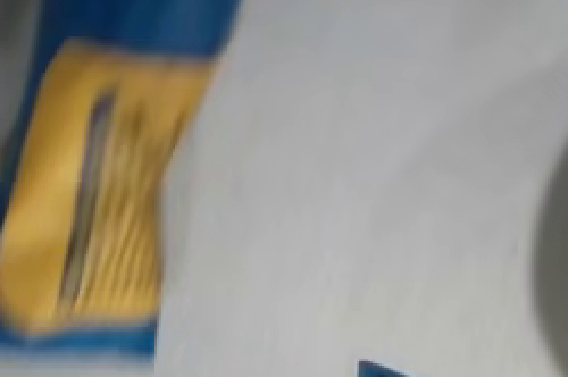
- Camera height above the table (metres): 0.254
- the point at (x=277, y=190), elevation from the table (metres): 0.000
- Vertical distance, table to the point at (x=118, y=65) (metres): 0.034
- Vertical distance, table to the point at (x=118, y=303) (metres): 0.025
